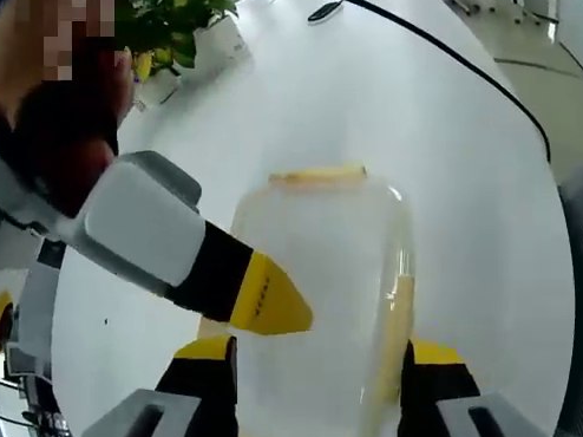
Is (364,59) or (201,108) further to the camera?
(201,108)

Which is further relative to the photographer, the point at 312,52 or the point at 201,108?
the point at 201,108

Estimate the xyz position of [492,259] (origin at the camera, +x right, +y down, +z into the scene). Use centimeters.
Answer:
(15.1, 3.0, 14.2)

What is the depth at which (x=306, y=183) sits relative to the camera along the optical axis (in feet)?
0.818

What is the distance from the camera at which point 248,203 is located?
273 millimetres

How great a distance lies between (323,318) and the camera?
0.185 metres

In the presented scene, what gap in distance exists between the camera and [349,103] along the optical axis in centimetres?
27.5

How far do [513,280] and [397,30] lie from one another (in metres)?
0.426

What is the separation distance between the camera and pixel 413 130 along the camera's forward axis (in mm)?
220

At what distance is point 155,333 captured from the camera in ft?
0.860

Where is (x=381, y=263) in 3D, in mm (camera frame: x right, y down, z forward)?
(70, 35, 183)

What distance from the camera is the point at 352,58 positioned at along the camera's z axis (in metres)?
0.319

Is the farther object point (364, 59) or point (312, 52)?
point (312, 52)

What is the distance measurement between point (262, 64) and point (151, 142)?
1.042ft

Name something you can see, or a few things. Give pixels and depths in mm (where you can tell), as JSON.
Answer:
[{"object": "white table", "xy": [360, 86], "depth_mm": 281}, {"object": "black cable", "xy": [443, 45]}, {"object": "clear plastic container", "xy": [322, 287]}, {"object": "potted plant", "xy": [171, 15]}]

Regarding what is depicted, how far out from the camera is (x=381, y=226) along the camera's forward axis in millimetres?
196

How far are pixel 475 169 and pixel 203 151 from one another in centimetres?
36.3

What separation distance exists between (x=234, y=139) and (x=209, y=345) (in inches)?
11.89
